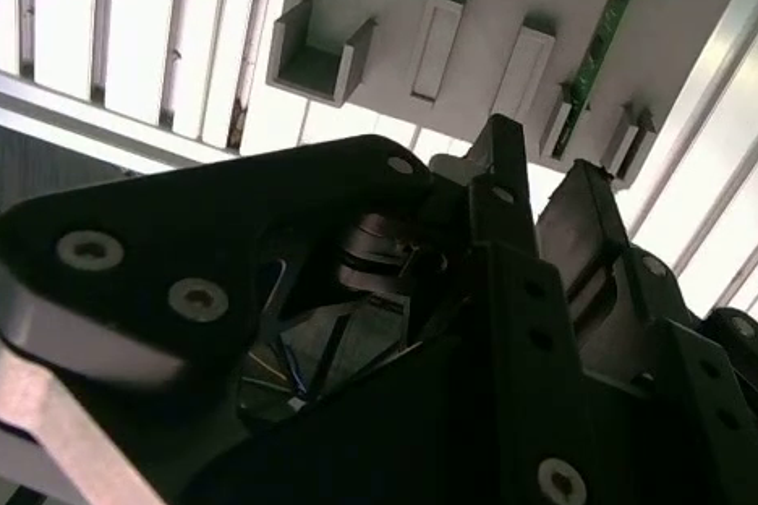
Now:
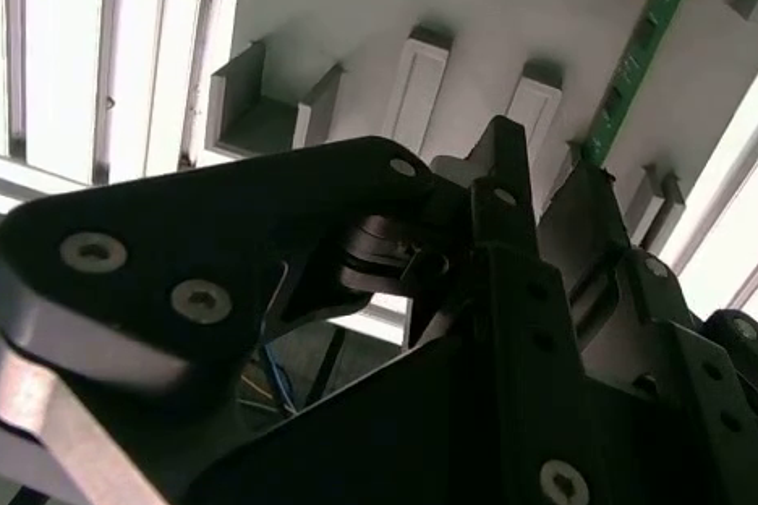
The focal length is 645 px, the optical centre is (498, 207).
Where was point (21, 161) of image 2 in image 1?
[101, 105]
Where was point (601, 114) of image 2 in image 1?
[587, 58]
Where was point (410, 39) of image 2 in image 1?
out of view
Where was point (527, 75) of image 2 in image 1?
[526, 25]
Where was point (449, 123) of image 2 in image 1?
[462, 67]
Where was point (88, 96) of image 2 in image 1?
[159, 50]
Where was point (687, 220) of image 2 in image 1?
[660, 150]
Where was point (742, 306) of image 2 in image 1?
[709, 230]
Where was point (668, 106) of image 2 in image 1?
[642, 52]
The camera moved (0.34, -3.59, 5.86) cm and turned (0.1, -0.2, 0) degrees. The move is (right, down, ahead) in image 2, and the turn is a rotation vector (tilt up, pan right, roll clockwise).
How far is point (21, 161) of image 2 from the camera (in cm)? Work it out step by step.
Same point in image 1: (101, 105)
Lens distortion: small
With the camera's turn undone = (101, 105) rotated by (-0.1, 0.2, 0) degrees = (104, 106)
Parallax in x = 104 - 21 = 83 px
Pixels from centre = 104 - 498 = -394 px
Depth = (focal length × move right - pixels from centre × move ahead) / parallax = (645 × 0.34 - (-394) × 5.86) / 83 = (219.3 - (-2308.84)) / 83 = 2528.14 / 83 = 30.5 cm
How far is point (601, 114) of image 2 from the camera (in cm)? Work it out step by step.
Same point in image 1: (587, 58)
Lens distortion: small
With the camera's turn undone = (587, 58) rotated by (-0.1, 0.2, 0) degrees = (589, 59)
Parallax in y = 59 - 114 = -55 px
Pixels from centre = 59 - 207 = -148 px
Depth = (focal length × move down - pixels from centre × move ahead) / parallax = (645 × (-3.59) - (-148) × 5.86) / (-55) = (-2315.55 - (-867.28)) / (-55) = -1448.27 / (-55) = 26.3 cm
